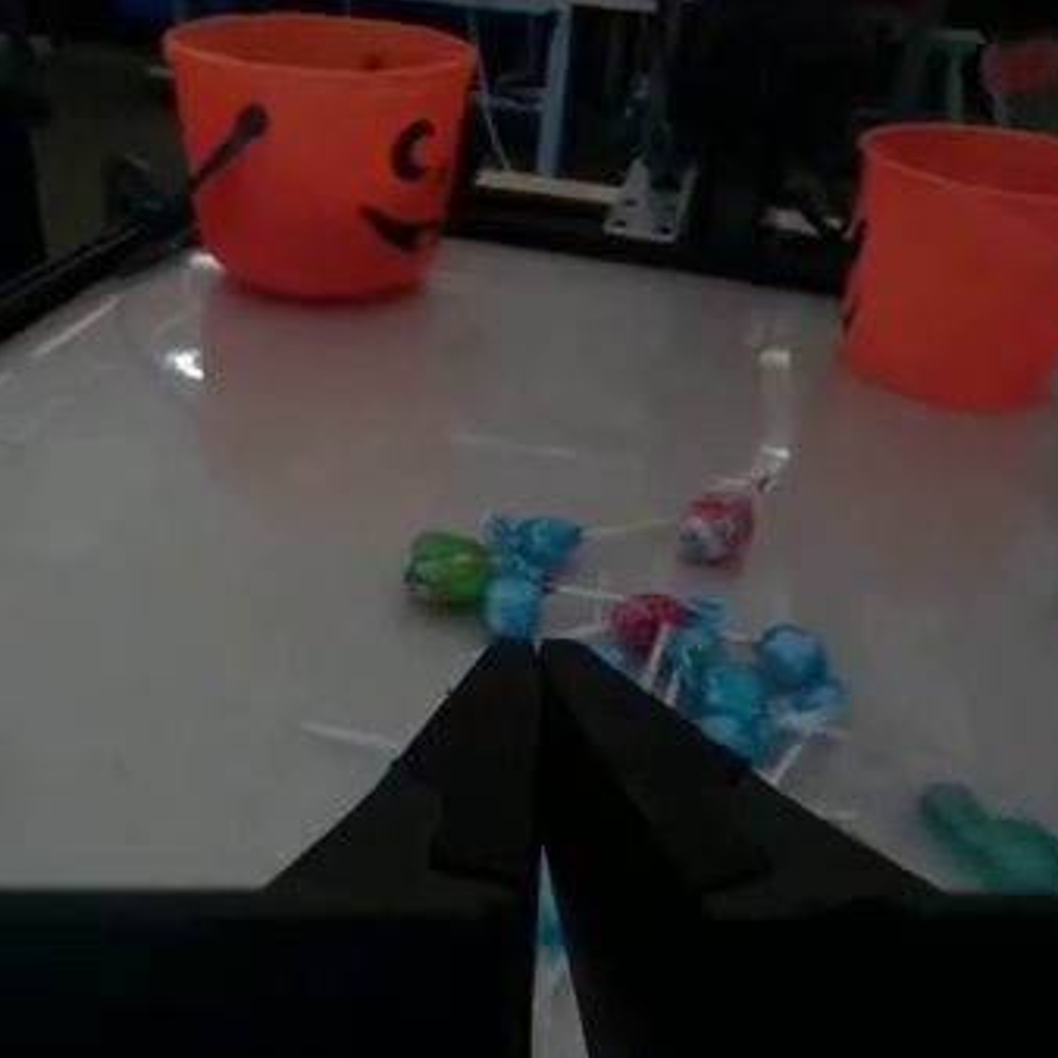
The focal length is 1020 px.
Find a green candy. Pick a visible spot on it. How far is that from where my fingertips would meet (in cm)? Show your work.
Where the fingertips would meet: pixel (551, 693), depth ~ 11.0 cm
Green candy: pixel (446, 574), depth ~ 36.2 cm
Forward = object depth - fingertip depth = 36.2 - 11.0 = 25.2 cm
Right of the fingertips ~ -1.4 cm
Down from the fingertips ~ 0.2 cm
Distance = sqrt(forward**2 + right**2 + down**2) = sqrt(25.2**2 + (-1.4)**2 + 0.2**2) = 25.2 cm
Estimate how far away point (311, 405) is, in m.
0.50
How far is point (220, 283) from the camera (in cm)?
61.7
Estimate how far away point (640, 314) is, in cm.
61.6
